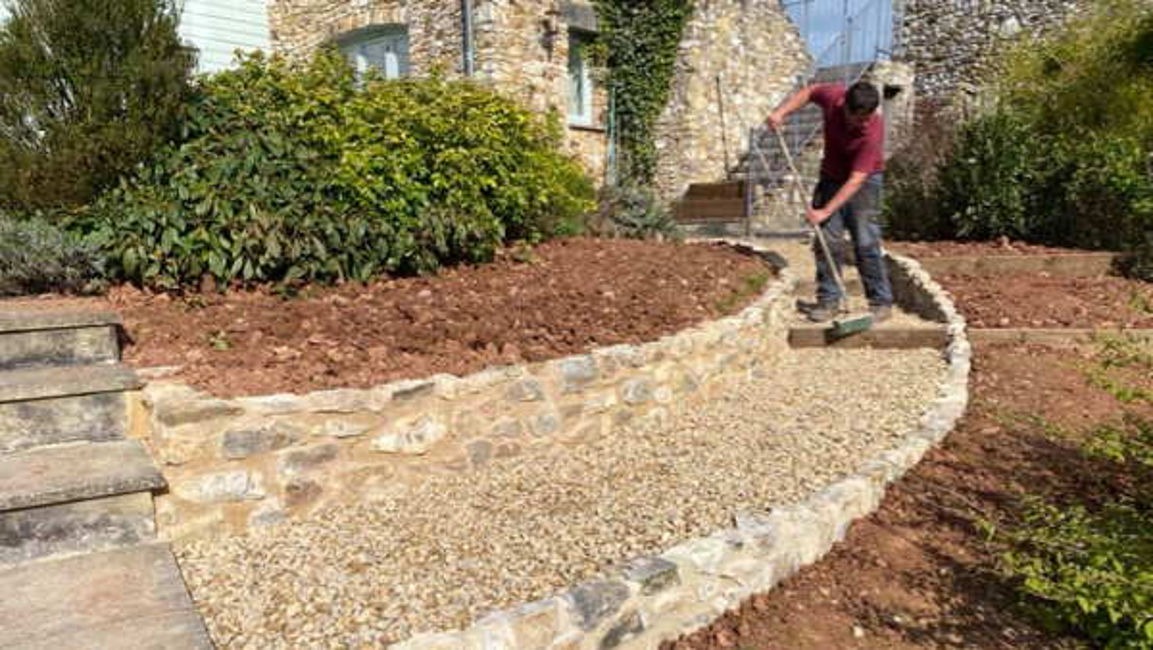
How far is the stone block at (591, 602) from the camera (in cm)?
211.3
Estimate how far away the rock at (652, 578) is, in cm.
226.0
